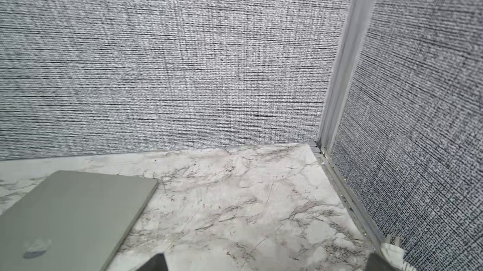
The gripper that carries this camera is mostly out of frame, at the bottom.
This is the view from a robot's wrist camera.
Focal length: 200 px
**Question:** gripper has to go left to reach the silver laptop?
A. Yes
B. No
**Answer:** A.

**Question:** How far is it, along the gripper's heading, from the fingertips to the silver laptop?
A. 4 inches
B. 2 inches
C. 3 inches
D. 6 inches
**Answer:** D.

